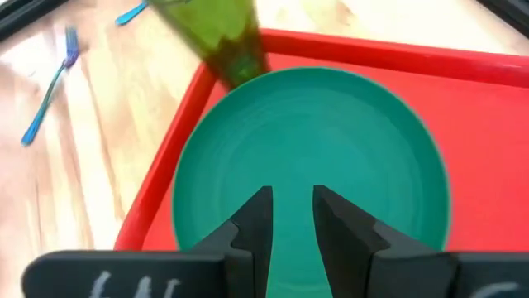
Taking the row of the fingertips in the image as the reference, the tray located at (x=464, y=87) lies above it.
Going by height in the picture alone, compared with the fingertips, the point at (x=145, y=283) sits lower.
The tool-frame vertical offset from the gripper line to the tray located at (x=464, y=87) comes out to 0.021 m up.
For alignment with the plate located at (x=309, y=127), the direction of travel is right.
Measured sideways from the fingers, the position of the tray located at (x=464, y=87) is 0.193 m right.
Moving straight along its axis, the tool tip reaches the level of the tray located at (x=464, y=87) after 0.181 m.
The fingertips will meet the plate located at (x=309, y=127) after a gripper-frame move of 0.037 m right, 0.024 m down and 0.185 m forward.
